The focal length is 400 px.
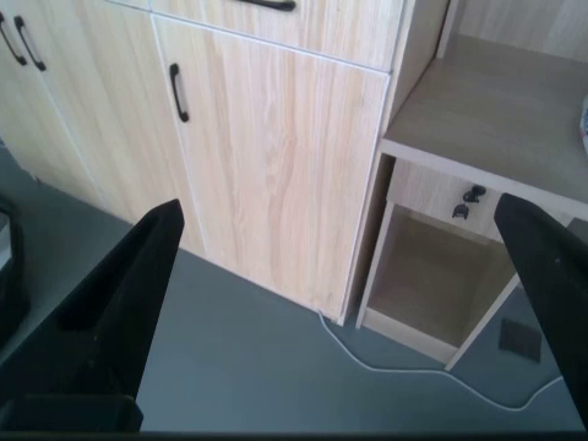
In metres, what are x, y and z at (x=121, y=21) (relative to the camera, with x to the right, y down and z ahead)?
(-0.305, -0.353, 0.731)

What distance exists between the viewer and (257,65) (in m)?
0.656

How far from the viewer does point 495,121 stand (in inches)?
26.54

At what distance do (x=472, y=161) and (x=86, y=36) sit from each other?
74.8cm

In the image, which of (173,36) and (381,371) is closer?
(173,36)

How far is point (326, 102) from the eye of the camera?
0.643 metres

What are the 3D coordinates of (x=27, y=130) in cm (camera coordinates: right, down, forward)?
(-76.5, -25.8, 118.0)

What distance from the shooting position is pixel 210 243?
110.1 centimetres

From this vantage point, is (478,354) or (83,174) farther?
(83,174)

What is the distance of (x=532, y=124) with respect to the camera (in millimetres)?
670

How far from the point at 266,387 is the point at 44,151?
3.084ft

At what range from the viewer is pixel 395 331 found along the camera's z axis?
3.477 ft

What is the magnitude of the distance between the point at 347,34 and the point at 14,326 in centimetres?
115.2

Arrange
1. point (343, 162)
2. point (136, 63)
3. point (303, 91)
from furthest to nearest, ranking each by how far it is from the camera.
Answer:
point (136, 63) > point (343, 162) > point (303, 91)

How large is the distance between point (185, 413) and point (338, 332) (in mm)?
437

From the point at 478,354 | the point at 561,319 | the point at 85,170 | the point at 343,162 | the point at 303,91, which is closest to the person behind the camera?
the point at 561,319

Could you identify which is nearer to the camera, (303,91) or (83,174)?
(303,91)

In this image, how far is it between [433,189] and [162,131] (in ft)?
1.876

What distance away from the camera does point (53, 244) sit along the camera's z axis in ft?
4.263

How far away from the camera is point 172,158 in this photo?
0.929 meters

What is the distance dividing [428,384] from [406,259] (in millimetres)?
328

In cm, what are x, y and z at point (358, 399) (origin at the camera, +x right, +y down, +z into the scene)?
(16.1, 44.9, 100.1)

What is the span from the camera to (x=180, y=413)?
978mm
